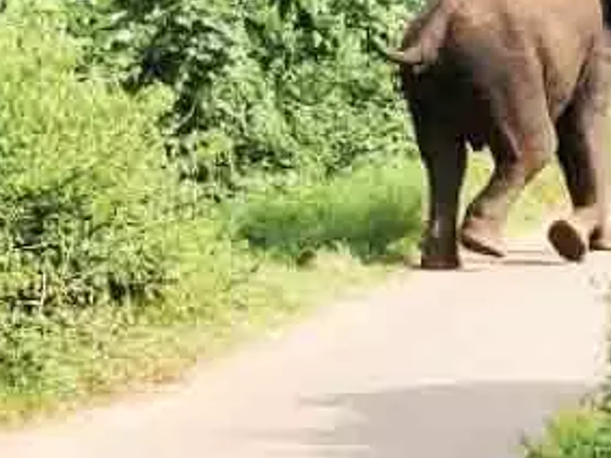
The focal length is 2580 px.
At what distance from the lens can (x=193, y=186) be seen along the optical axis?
49.9 feet

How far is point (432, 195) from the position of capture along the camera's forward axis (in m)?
16.7

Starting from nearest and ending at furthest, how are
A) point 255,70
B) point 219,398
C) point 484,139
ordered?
point 219,398 < point 484,139 < point 255,70

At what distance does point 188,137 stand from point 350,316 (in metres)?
4.06

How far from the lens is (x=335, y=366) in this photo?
43.5ft

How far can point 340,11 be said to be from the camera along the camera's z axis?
69.9 ft

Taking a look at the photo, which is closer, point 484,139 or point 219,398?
point 219,398

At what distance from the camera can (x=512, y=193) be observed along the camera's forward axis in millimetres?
16863

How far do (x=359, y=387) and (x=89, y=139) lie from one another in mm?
1999

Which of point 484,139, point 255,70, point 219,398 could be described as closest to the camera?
point 219,398

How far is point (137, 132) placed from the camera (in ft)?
45.4

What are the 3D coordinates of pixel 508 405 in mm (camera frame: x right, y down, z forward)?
(958, 832, 12240)

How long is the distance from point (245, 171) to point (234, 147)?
0.22 meters

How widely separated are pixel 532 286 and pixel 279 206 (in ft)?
8.98

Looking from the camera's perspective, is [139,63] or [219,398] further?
[139,63]

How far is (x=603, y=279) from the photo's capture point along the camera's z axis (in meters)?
15.5

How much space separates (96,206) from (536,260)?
4.57 metres

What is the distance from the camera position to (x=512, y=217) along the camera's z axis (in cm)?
1859

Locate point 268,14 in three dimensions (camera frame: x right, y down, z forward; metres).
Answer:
(-0.29, -1.72, 20.65)

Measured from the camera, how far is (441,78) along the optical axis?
54.7 ft

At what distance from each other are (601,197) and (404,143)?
3473 mm

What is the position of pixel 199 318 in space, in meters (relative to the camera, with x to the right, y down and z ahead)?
(-0.58, 0.49, 14.05)
